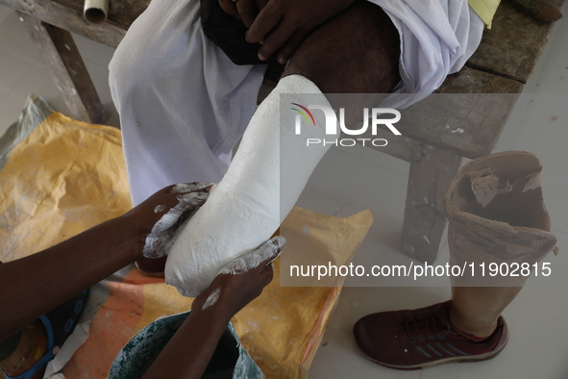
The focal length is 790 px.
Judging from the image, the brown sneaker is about twenty-eight centimetres long.
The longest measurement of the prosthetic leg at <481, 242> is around forty-two centimetres.
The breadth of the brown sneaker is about eleven centimetres.
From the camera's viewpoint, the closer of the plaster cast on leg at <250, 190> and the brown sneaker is the plaster cast on leg.
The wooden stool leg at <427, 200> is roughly seven centimetres across.
